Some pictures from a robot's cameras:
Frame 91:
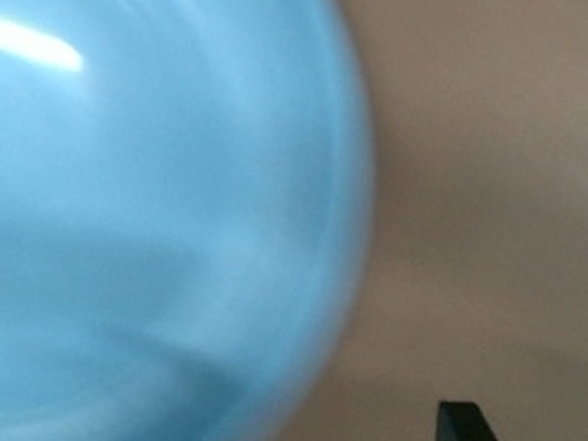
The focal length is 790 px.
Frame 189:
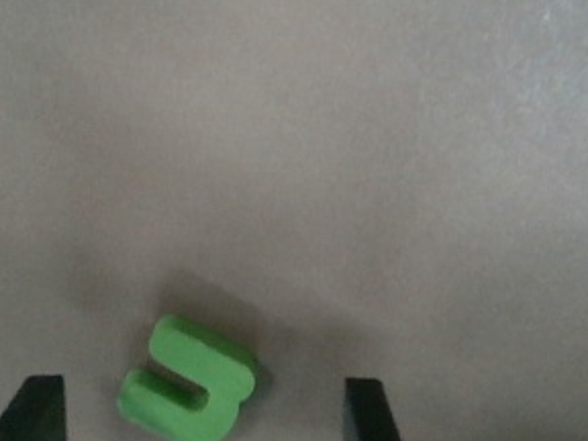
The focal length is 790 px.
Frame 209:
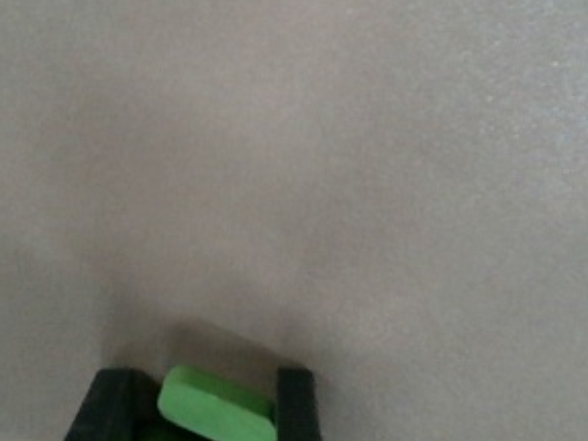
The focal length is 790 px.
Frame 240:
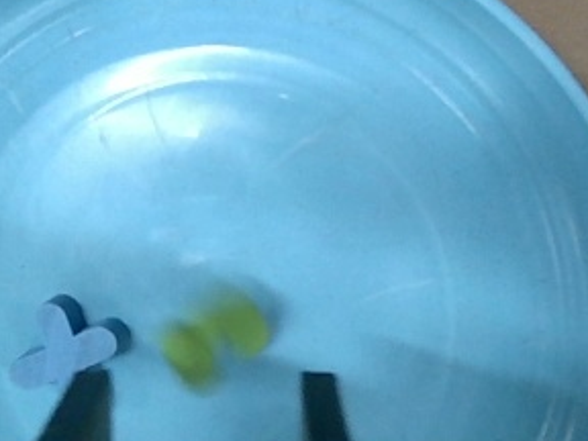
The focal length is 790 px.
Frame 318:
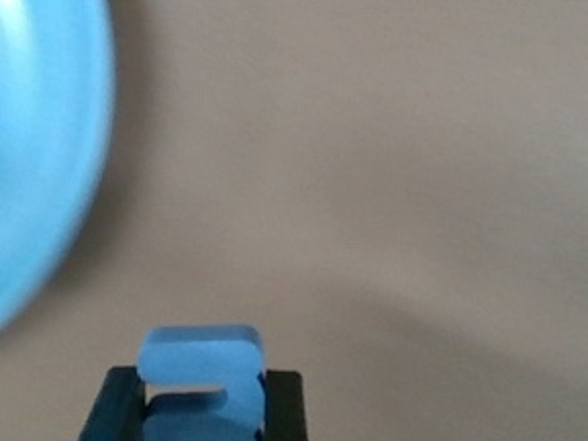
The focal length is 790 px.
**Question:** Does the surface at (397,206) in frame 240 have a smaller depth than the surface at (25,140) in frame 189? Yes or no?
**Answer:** no

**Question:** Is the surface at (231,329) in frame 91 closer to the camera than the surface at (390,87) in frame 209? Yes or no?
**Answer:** no

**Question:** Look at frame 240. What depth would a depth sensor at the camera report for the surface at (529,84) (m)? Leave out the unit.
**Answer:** 0.170

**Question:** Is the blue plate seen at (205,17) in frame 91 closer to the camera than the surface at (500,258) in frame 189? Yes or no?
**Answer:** no

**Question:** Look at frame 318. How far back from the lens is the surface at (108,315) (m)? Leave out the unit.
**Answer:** 0.259

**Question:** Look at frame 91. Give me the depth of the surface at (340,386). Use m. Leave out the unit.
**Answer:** 0.231

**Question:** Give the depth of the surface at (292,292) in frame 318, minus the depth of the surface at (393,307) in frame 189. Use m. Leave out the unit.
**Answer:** 0.086

